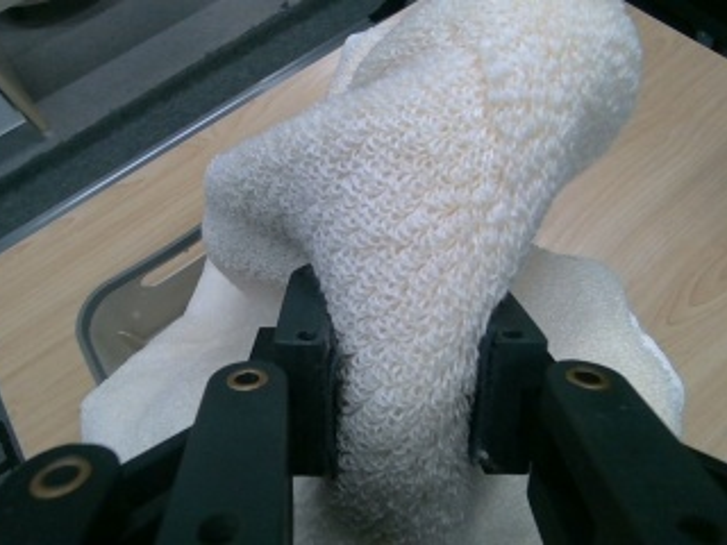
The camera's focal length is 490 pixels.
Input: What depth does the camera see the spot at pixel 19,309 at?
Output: Looks like 47.0 cm.
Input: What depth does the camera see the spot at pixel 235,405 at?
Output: Looks like 6.7 cm.
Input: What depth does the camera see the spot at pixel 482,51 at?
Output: Looks like 9.1 cm.
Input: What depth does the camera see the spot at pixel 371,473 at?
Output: Looks like 8.7 cm.
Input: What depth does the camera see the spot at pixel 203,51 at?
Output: Looks like 147.9 cm.
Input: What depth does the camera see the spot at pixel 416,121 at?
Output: Looks like 8.8 cm.
